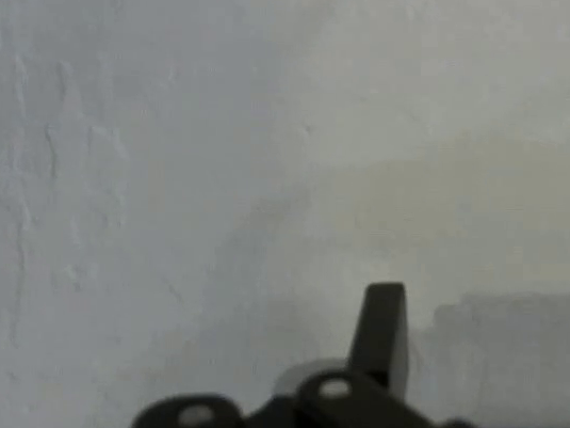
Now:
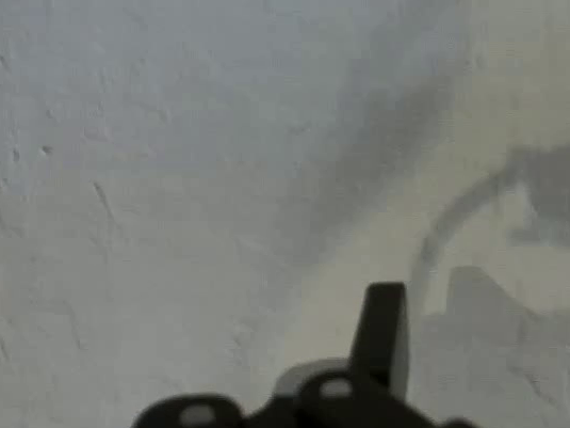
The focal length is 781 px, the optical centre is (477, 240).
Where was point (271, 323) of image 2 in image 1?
out of view
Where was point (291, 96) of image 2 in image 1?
out of view
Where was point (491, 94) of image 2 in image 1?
out of view
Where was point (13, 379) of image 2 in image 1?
out of view
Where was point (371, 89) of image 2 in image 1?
out of view
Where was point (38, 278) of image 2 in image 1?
out of view
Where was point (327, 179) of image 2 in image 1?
out of view
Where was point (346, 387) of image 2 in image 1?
on the gripper
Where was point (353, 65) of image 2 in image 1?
out of view
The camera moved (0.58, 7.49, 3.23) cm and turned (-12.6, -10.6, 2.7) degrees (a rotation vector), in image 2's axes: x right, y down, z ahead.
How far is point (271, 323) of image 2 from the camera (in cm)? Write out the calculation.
Same point in image 1: out of view, so can't triangulate
Estimated depth ≈ 21.2 cm
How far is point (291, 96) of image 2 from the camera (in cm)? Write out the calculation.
Same point in image 1: out of view, so can't triangulate
Estimated depth ≈ 20.6 cm
